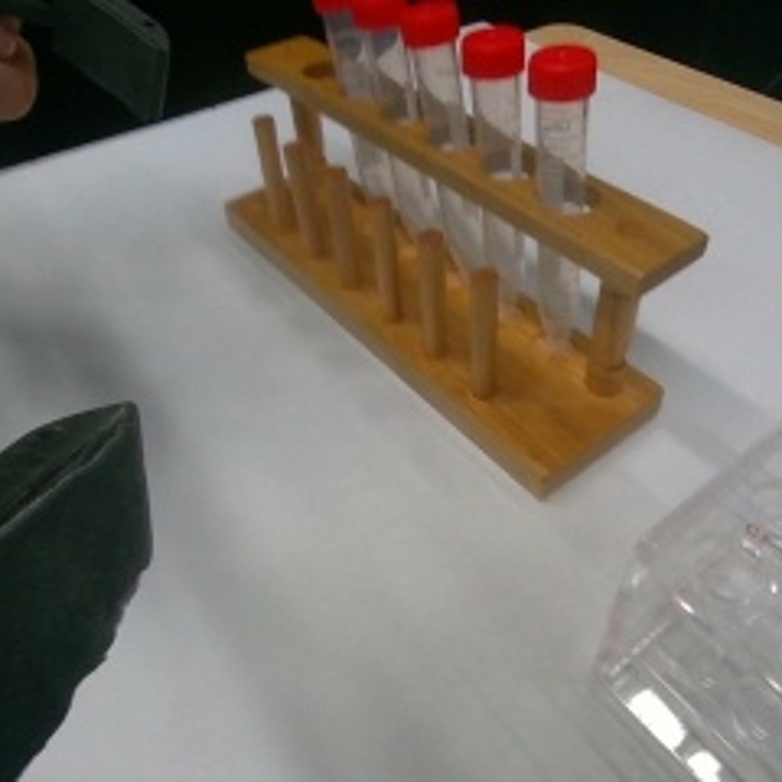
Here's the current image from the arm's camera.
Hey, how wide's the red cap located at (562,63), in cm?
1.9 cm
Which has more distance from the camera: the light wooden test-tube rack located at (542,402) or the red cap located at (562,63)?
the light wooden test-tube rack
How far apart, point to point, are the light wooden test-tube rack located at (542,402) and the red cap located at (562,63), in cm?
12.0 cm
